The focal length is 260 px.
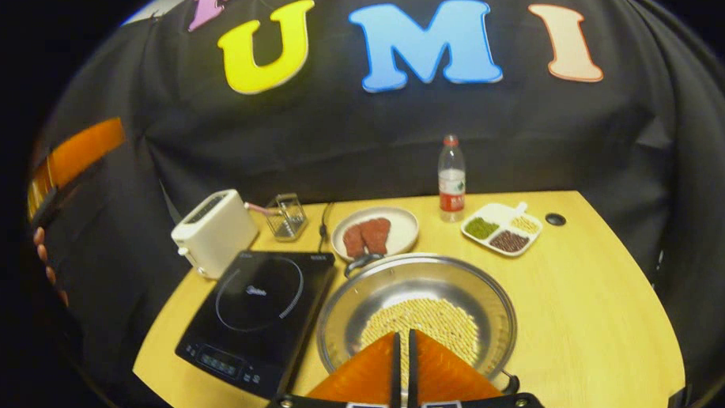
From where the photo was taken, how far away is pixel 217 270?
517 millimetres

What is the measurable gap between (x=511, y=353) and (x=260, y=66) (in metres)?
0.883

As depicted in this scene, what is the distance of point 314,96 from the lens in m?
0.636

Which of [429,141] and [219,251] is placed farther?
[429,141]

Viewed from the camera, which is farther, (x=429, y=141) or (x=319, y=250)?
(x=429, y=141)

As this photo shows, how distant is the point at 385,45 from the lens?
52.4 centimetres

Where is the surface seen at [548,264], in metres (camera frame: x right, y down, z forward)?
(0.357, 0.126, 0.379)

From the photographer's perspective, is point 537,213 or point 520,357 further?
point 537,213

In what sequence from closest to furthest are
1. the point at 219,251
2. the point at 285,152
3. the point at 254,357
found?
the point at 254,357 → the point at 219,251 → the point at 285,152

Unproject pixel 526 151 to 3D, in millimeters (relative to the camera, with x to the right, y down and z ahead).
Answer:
(434, -175, 566)

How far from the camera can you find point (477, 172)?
2.125 ft

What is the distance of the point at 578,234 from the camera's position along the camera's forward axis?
41.8cm

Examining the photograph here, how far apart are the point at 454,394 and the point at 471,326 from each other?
31.3 centimetres

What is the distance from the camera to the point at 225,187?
2.669ft

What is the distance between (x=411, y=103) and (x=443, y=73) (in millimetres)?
125

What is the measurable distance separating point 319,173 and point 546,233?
0.651m

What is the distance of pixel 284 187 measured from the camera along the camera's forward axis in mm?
806

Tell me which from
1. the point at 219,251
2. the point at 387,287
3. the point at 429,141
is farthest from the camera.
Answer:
the point at 429,141

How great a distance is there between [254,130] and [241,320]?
593 millimetres

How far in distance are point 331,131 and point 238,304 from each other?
543mm

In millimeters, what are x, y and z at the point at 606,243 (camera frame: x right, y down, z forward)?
(537, 84, 358)

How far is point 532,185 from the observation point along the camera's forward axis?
0.612m

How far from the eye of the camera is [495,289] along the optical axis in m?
0.316
